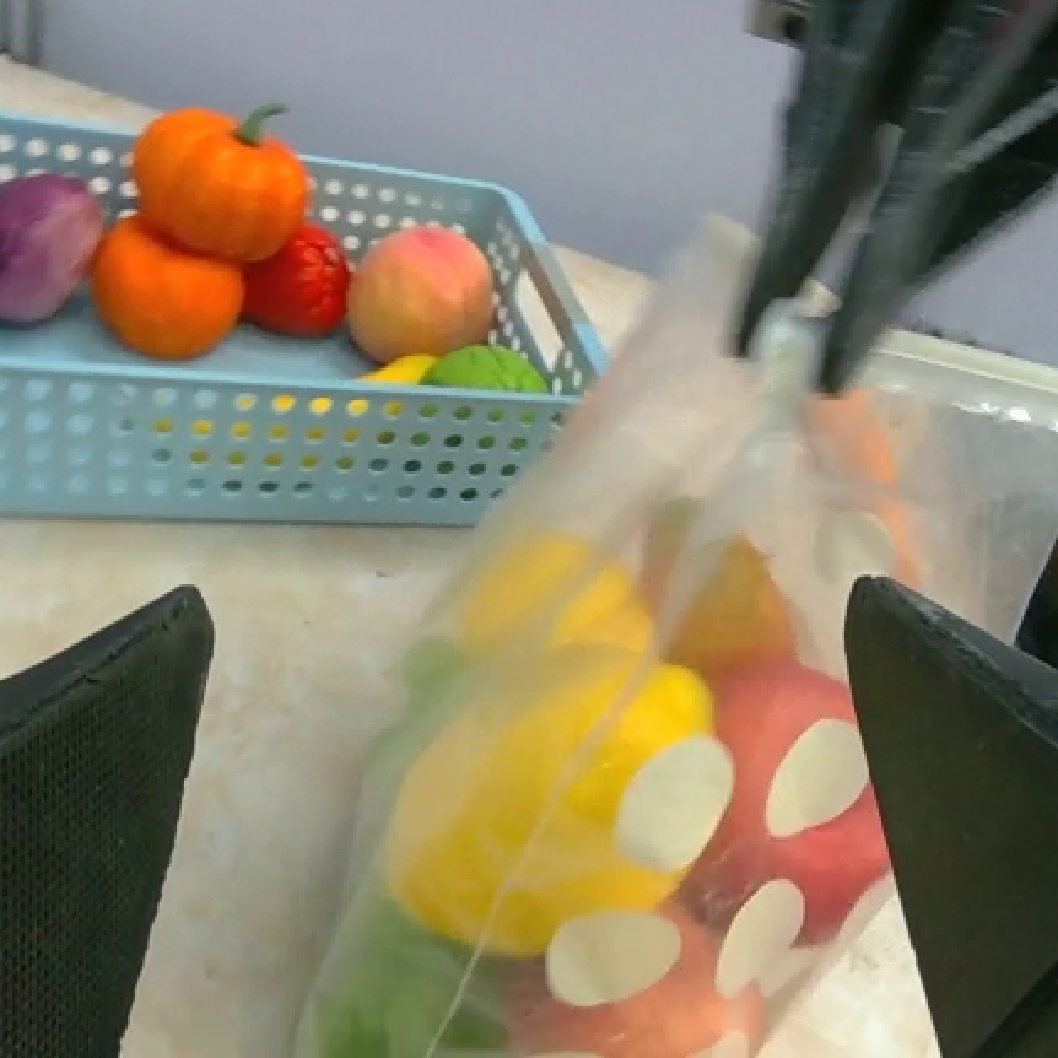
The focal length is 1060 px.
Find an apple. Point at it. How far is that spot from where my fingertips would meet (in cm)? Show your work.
Where the fingertips would meet: at (532, 607), depth ≈ 14.9 cm
Apple: at (619, 997), depth ≈ 24.1 cm
Ahead = object depth - fingertip depth = 24.1 - 14.9 = 9.2 cm
Right of the fingertips ≈ 2.0 cm
Down from the fingertips ≈ 10.2 cm
Distance = sqrt(ahead^2 + right^2 + down^2) = sqrt(9.2^2 + 2.0^2 + 10.2^2) = 13.9 cm
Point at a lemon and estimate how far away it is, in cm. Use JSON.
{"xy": [504, 860], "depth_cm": 23.0}
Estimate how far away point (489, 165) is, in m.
0.808
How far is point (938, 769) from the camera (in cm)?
11.7
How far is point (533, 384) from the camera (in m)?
0.486
